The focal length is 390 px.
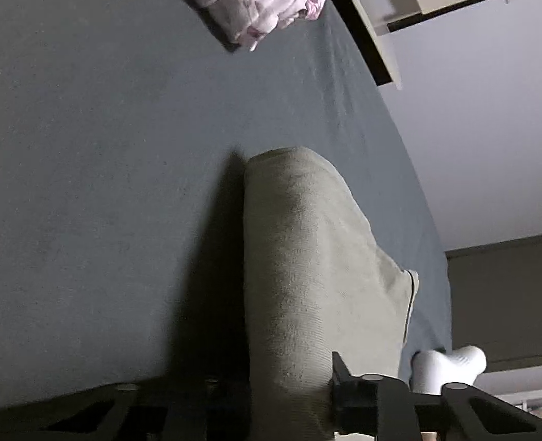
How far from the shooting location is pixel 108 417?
7.2cm

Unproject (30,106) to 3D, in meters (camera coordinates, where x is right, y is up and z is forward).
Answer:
(-0.067, 0.034, 0.089)

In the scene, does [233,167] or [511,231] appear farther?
[511,231]

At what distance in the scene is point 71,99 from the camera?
0.10 m

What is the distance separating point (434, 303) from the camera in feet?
1.72

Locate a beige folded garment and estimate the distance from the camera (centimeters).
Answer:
(307, 272), 13.3 centimeters

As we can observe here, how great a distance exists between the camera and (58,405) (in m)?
0.08

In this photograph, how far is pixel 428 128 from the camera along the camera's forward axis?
1803 mm

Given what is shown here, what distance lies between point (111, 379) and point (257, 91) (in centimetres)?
15.6

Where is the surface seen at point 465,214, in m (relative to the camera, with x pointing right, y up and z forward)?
(1.231, 0.064, 2.238)

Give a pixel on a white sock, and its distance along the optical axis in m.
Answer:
[446,362], 0.419 m

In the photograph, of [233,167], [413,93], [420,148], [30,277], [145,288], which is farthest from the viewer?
[420,148]

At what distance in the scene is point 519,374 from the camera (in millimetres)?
1834

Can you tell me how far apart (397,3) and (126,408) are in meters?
1.61

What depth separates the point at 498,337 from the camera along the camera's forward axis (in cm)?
204.0

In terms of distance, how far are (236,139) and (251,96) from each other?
33mm

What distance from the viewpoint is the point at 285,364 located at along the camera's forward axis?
4.43 inches

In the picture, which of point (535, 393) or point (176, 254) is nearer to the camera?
point (176, 254)

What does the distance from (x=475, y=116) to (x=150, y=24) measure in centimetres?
192.0

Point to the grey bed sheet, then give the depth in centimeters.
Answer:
(34,143), 8.9 centimeters
